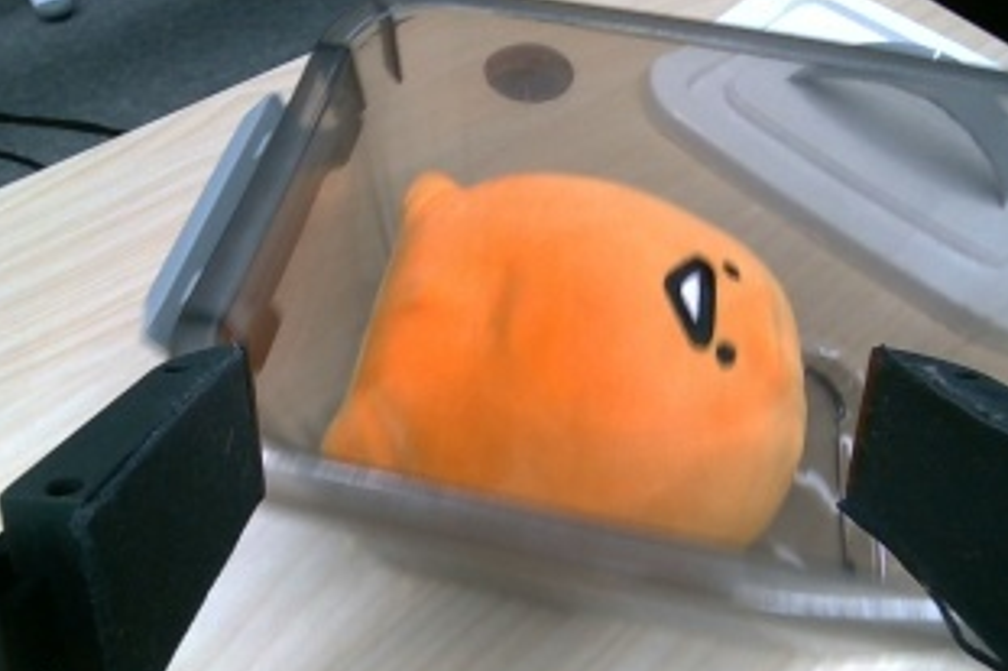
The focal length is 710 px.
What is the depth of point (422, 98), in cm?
23.6
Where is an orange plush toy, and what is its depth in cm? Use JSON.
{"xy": [575, 384], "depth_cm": 17.7}
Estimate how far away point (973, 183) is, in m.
0.355
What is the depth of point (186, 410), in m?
0.078
